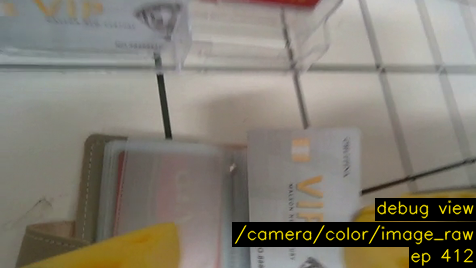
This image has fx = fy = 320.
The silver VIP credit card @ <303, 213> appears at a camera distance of 6.0 inches.
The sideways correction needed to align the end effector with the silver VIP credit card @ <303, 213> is 0.8 inches right.
